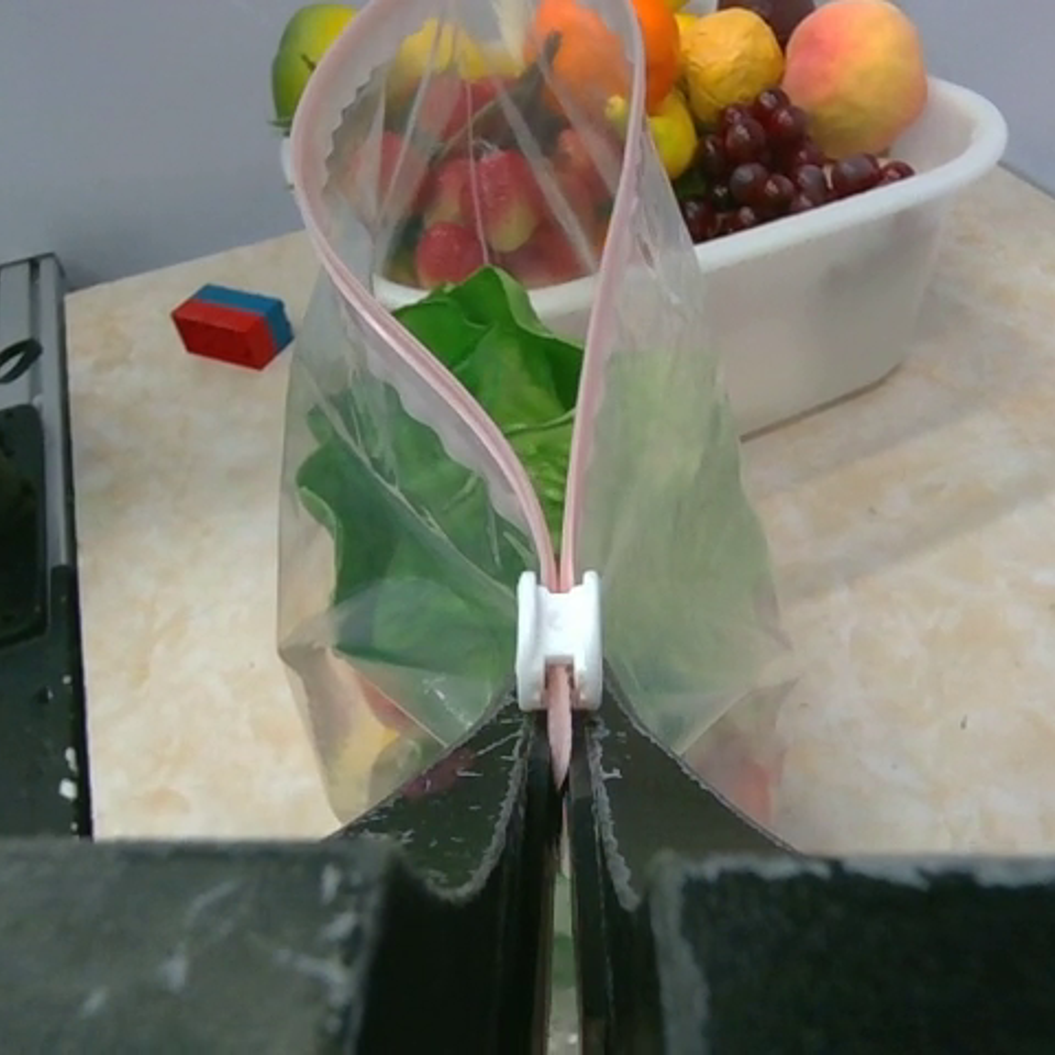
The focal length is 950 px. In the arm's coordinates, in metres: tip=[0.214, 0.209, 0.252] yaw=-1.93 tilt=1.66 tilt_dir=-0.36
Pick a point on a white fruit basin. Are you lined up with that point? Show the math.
White fruit basin: at (818, 280)
Going straight down, the gripper lands: below the image
Error right in the image ~ 0.111 m
Error up in the image ~ 0.321 m
Image right, in the arm's axes = (cos(yaw), sin(yaw)) = (cos(-1.93), sin(-1.93)) = (-0.352, -0.936)
Image up, in the arm's axes = (-sin(yaw), cos(yaw)) = (0.936, -0.352)
Move = error right * image right + error up * image up = 0.111 * (-0.352, -0.936) + 0.321 * (0.936, -0.352) = (0.261, -0.217) m
New position = tip + move = (0.214, 0.209) + (0.261, -0.217) = (0.475, -0.008) m
Length of the move = sqrt(0.261**2 + (-0.217)**2) = 0.339 m
Lined up (within 0.02 m)? 0.339 >= 0.02, so no
